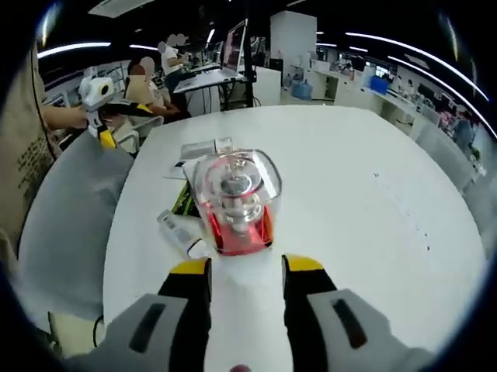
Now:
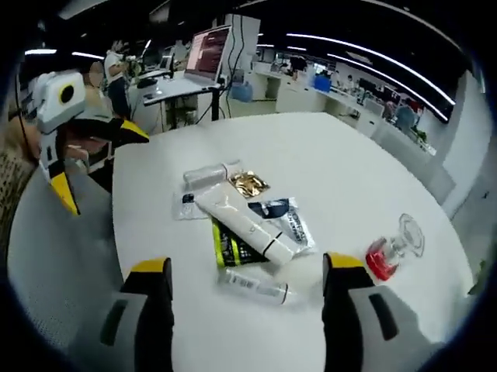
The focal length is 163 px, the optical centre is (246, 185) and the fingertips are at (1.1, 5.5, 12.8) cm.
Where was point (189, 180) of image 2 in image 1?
[183, 150]
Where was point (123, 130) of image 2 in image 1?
[138, 109]
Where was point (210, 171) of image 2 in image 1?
[203, 145]
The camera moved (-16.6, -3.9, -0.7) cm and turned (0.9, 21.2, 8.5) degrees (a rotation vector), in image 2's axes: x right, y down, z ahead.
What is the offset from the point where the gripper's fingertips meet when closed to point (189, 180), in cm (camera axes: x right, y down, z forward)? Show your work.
In image 1: (183, 150)
Lens distortion: small
Corrected for the turn = (183, 150) rotated by (-0.9, -21.2, -8.5) degrees = (92, 161)
Disparity in x = 92 - 189 = -97 px
Pixels from centre = 92 - 246 = -154 px
Depth = (focal length * move right - pixels from centre * move ahead) / disparity = (163 * (-16.6) - (-154) * (-0.7)) / (-97) = (-2705.8 - 107.8) / (-97) = -2813.6 / (-97) = 29.0 cm
Right of the camera ~ -10.6 cm
Down from the camera ~ -1.0 cm
Offset = (right, down, depth) - fingertips = (-10.6, -1.0, 29.0) - (1.1, 5.5, 12.8) = (-11.7, -6.5, 16.2) cm
Is that point where the fingertips would close? no
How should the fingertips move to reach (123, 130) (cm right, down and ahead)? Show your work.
In image 1: (138, 109)
Lens distortion: too large to triangulate
Estimated depth ~ 16.5 cm
Right of the camera ~ -16.8 cm
Down from the camera ~ -7.5 cm
Offset = (right, down, depth) - fingertips = (-16.8, -7.5, 16.5) - (1.1, 5.5, 12.8) = (-17.9, -13.0, 3.7) cm
Is that point where the fingertips would close? no
